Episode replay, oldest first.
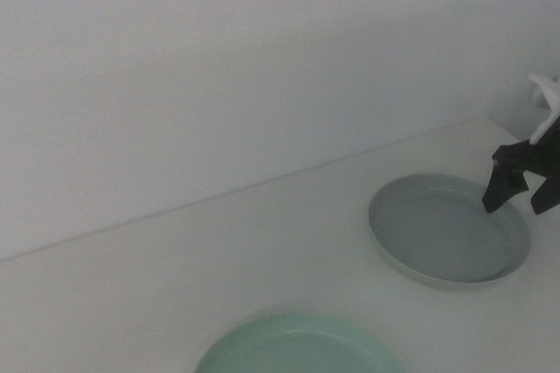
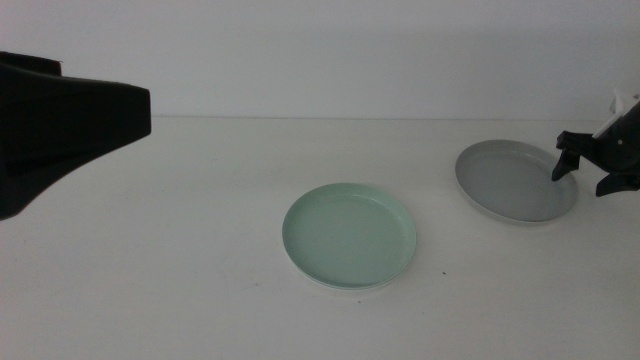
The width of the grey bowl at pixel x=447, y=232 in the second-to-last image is 0.178 m.
